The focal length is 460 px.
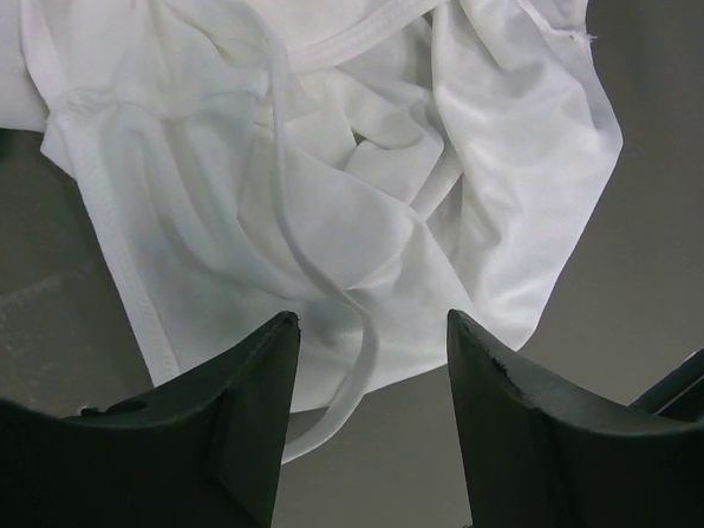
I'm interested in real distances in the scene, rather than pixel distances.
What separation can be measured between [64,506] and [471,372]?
0.272 feet

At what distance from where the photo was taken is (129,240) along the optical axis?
134 millimetres

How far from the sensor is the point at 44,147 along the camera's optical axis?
0.124m

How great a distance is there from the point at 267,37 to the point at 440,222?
0.088 m

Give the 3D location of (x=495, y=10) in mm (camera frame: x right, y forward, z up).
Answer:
(48, 152, 85)

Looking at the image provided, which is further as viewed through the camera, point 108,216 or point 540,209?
point 540,209

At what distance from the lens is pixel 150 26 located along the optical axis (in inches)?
4.71

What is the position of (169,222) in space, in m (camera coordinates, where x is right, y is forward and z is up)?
(-0.052, 0.134, 0.012)

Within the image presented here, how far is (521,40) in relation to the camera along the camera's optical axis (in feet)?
0.523

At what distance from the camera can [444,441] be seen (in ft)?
0.675

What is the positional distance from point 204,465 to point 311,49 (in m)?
0.109

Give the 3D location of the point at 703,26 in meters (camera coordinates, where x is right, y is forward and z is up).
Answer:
(0.175, 0.221, 0.118)

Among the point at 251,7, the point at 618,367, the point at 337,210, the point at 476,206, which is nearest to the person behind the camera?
the point at 251,7

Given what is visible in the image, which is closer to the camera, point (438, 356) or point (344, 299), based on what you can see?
point (344, 299)

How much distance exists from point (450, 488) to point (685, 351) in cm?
16.3

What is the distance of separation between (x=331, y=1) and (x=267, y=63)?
0.102 ft

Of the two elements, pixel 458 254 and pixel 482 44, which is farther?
pixel 458 254

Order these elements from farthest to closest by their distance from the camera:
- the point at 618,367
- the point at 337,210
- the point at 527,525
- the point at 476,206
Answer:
the point at 618,367 → the point at 476,206 → the point at 337,210 → the point at 527,525

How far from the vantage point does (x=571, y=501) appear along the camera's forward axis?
0.190 ft

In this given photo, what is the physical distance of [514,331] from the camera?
191 mm

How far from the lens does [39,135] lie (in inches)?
5.24

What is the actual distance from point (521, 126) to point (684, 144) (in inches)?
4.89

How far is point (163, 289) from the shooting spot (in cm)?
14.3
